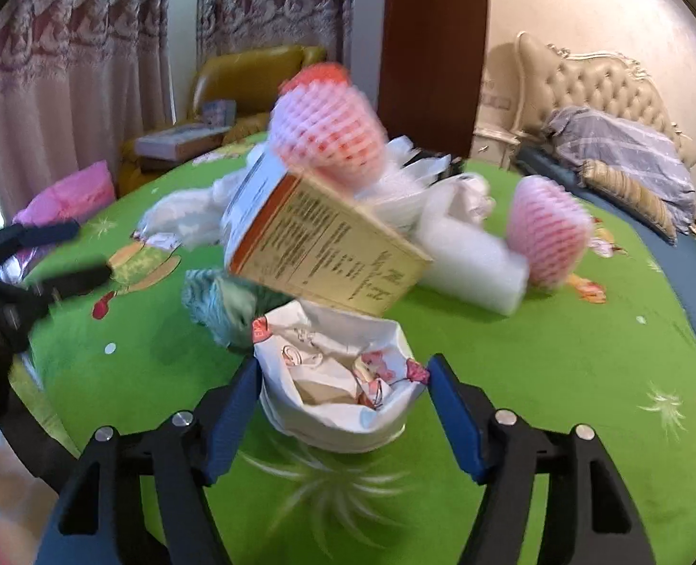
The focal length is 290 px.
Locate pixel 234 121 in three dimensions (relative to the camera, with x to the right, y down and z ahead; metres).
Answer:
(-0.589, -0.839, 1.288)

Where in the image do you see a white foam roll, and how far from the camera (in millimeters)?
(470, 268), 177 millimeters

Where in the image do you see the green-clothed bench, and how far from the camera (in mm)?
(561, 378), 144 mm

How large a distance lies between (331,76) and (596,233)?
39.3cm

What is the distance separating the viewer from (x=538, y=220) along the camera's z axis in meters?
0.180

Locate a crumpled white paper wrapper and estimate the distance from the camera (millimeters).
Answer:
(337, 392), 109 millimeters

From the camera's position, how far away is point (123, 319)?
169 millimetres

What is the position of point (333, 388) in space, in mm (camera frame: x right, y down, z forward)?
(-6, 41, 109)

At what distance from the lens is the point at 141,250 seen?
0.233m

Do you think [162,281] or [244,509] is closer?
[244,509]

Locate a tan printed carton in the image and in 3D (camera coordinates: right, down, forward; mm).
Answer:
[327, 249], at (-9, -14, 125)

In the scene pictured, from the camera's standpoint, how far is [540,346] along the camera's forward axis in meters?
0.164

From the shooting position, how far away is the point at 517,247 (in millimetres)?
207

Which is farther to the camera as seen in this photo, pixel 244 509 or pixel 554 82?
pixel 554 82

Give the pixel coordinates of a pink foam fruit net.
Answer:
[327,125]

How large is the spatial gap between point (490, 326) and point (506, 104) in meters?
1.947

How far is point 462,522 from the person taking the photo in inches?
3.52

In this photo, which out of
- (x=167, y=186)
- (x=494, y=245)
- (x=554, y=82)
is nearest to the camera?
(x=494, y=245)

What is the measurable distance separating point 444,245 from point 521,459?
143 millimetres

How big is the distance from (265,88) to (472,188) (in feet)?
5.042

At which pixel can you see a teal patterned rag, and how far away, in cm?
(224, 304), 14.5 cm

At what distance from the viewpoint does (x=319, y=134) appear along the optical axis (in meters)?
0.145

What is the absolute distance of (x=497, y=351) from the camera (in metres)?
0.162
